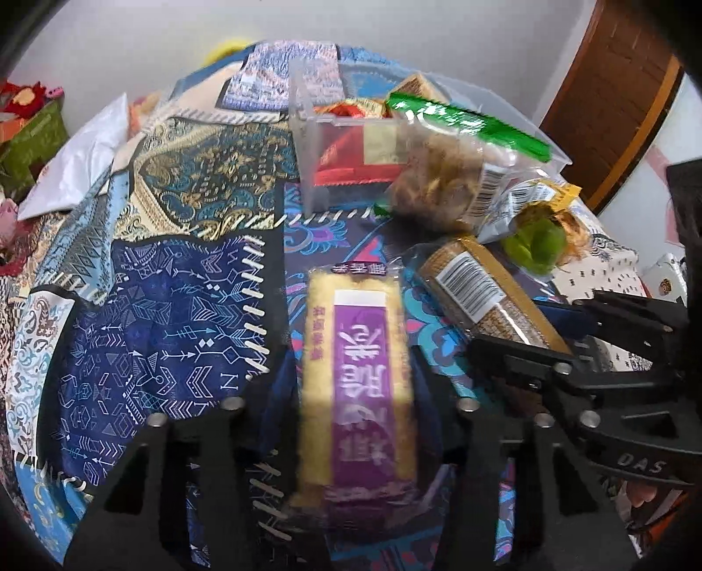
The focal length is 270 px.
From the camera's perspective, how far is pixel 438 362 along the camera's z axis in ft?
0.40

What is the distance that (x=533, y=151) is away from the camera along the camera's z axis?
9.4cm

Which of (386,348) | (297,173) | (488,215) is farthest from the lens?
(297,173)

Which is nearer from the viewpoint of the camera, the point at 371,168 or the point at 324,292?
the point at 324,292

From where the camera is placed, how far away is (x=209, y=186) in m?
0.20

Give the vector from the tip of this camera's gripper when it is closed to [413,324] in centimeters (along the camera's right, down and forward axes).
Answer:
(3.1, -1.4, 0.3)

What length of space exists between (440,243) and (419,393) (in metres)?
0.08

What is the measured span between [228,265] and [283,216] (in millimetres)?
52

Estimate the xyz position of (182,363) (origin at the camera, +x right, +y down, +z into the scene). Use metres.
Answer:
(-0.083, 0.039, 0.110)

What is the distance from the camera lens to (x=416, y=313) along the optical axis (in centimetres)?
13.8

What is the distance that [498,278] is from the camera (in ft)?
0.39

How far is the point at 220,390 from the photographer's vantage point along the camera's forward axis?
10.7 cm

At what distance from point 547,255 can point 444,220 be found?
4.04 inches

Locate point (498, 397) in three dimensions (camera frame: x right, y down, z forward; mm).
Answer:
(74, 57, 113)

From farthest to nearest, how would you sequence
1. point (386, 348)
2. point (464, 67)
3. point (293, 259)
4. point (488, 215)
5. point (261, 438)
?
point (464, 67), point (293, 259), point (488, 215), point (386, 348), point (261, 438)

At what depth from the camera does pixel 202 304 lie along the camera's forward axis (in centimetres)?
13.2

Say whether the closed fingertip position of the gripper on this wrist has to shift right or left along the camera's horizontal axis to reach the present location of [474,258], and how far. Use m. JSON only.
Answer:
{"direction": "right", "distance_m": 0.061}

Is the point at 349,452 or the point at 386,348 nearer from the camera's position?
the point at 349,452

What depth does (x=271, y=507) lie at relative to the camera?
7.7 centimetres

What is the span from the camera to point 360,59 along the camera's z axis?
1.217 ft

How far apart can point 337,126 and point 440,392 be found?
134mm

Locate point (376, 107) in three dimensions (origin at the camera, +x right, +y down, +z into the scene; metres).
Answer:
(0.019, -0.141, 0.183)

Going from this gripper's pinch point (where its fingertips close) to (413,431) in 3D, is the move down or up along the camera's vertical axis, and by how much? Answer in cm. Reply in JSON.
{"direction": "down", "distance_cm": 1.9}

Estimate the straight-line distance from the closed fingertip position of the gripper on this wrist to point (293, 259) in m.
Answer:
0.06

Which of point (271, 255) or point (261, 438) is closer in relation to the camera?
point (261, 438)

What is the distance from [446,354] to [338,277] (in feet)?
0.21

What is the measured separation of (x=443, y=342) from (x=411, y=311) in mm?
23
